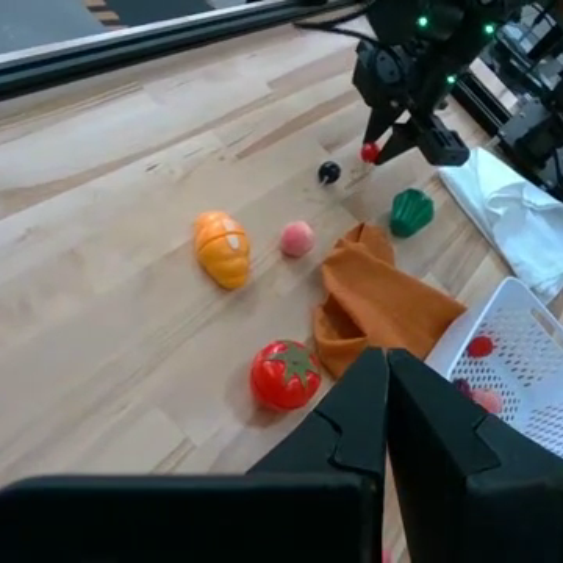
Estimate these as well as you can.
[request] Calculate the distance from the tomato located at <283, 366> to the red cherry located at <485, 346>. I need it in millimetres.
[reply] 253 millimetres
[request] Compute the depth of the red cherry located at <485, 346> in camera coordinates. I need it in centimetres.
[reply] 53.9 centimetres
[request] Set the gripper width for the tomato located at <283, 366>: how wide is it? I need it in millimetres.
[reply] 50 millimetres
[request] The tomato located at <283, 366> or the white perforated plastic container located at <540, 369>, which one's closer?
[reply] The tomato
